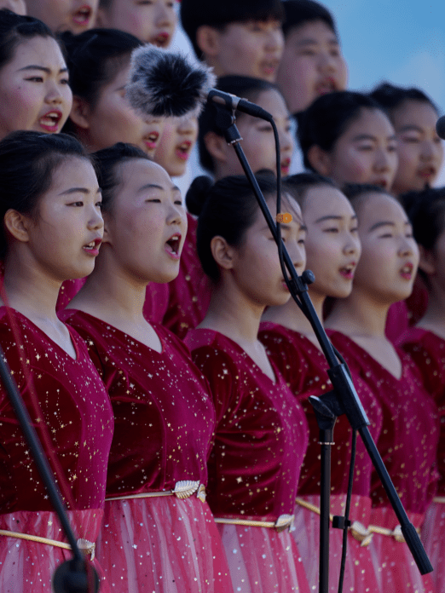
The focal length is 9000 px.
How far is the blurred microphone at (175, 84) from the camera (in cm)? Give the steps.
Edges: (126, 82), (215, 82)
True size across the view ≈ 10.1 cm
Size in pixels = 215 − 126 = 89 px
Distance = focal length × true size ÷ size in pixels = 9000 × 10.1 ÷ 89 = 1021.3 cm
